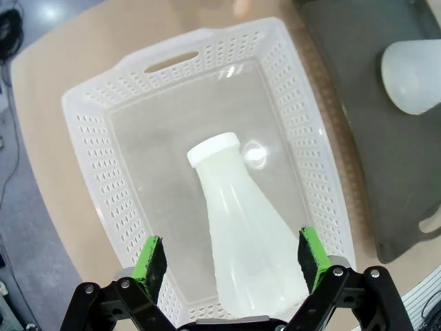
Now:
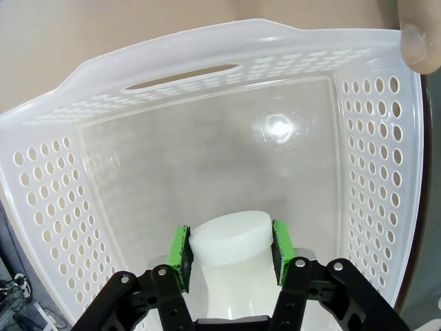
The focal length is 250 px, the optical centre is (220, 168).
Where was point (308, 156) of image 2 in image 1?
[253, 109]
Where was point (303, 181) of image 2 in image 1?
[254, 125]
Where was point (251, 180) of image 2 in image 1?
[220, 129]
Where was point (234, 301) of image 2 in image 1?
[219, 188]
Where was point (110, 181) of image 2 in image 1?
[130, 145]
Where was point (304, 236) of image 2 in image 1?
[265, 164]
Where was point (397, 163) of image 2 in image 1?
[295, 84]
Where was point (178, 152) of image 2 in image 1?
[173, 119]
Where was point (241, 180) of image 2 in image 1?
[214, 130]
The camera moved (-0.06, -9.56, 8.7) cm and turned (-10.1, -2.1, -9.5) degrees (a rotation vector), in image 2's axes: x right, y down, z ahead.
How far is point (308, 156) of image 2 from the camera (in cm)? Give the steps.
Same point in image 1: (253, 109)
Lens distortion: small
With the camera's turn undone = (253, 109) rotated by (10.1, 2.1, 9.5) degrees = (278, 67)
Shift in y = 67 - 156 = -89 px
Pixels from centre = 67 - 168 = -101 px
Depth = (focal length * move down - pixels from centre * move ahead) / shift = (250 * (-9.56) - (-101) * 8.7) / (-89) = (-2390 - (-878.7)) / (-89) = -1511.3 / (-89) = 17.0 cm
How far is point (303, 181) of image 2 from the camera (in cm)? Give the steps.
Same point in image 1: (254, 125)
Lens distortion: small
With the camera's turn undone = (254, 125) rotated by (10.1, 2.1, 9.5) degrees = (276, 85)
Shift in y = 85 - 181 = -96 px
Pixels from centre = 85 - 168 = -83 px
Depth = (focal length * move down - pixels from centre * move ahead) / shift = (250 * (-9.56) - (-83) * 8.7) / (-96) = (-2390 - (-722.1)) / (-96) = -1667.9 / (-96) = 17.4 cm
